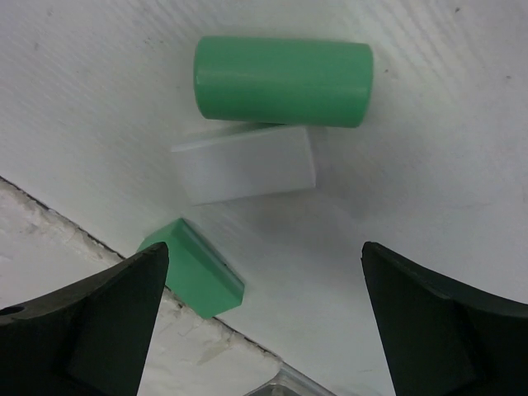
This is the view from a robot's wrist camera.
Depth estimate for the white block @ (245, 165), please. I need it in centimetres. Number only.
14.6
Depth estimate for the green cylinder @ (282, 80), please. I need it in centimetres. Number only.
10.8
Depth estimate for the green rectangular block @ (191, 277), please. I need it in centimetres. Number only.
17.2
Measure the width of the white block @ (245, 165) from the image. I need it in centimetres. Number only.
3.1
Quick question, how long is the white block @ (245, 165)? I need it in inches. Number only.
2.5
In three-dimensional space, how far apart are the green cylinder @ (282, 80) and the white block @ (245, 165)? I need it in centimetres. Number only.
4.7
